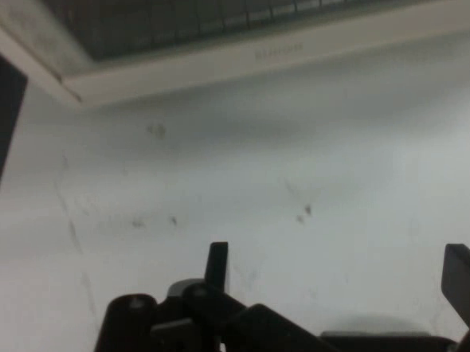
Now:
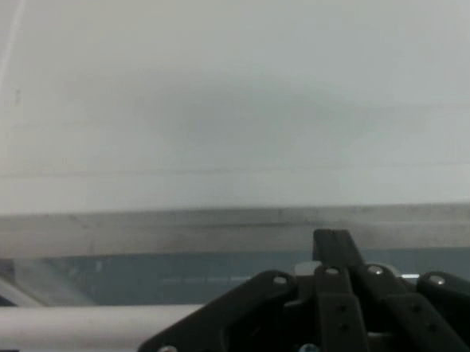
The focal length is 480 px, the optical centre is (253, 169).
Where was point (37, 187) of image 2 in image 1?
out of view
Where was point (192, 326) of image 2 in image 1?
on the gripper
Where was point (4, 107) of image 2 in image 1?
out of view
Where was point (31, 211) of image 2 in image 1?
out of view
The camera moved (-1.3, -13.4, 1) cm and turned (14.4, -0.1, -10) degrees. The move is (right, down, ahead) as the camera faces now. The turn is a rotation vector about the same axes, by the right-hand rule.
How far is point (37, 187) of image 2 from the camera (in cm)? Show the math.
Same point in image 1: out of view, so can't triangulate
Estimated depth ~ 23.3 cm
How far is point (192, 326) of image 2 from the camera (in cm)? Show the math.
Same point in image 1: it moves with the camera, so can't triangulate
Estimated depth ~ 11.0 cm
